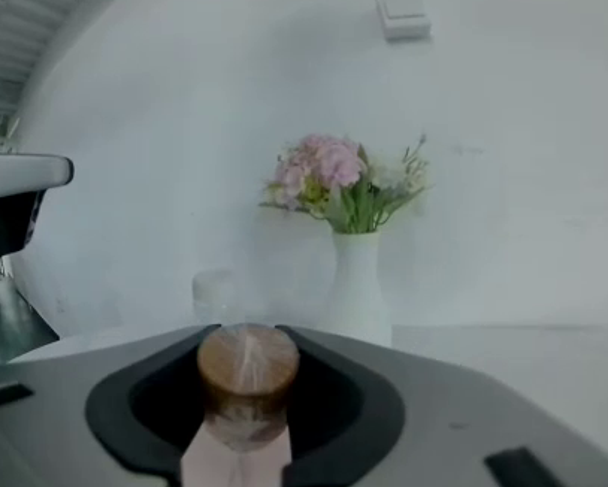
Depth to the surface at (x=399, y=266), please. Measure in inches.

around 16.7 inches

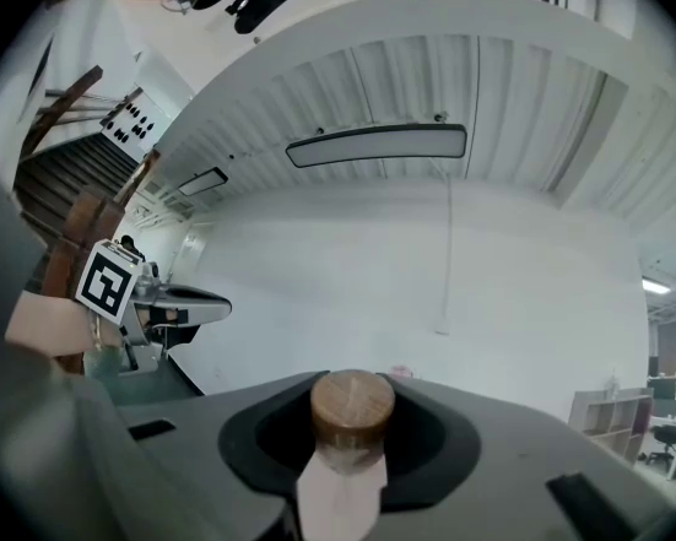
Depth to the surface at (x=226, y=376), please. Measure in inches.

around 58.2 inches

